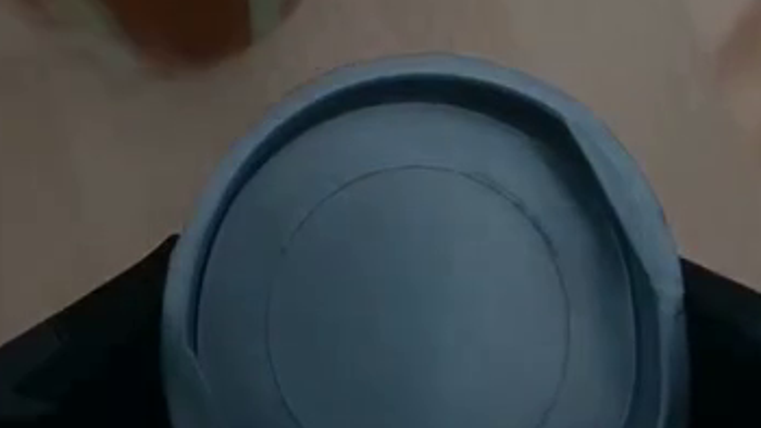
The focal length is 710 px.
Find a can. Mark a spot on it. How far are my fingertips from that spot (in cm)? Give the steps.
Where the fingertips would meet: pixel (420, 275), depth ≈ 11.0 cm
Can: pixel (425, 353), depth ≈ 9.6 cm
Forward = object depth − fingertip depth = 9.6 − 11.0 = -1.4 cm
Right of the fingertips ≈ -0.1 cm
Down from the fingertips ≈ 0.8 cm
Distance = √(forward² + right² + down²) = √((-1.4)² + (-0.1)² + 0.8²) = 1.6 cm
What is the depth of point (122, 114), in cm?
12.5
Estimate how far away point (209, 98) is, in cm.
12.8
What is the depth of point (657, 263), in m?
0.094
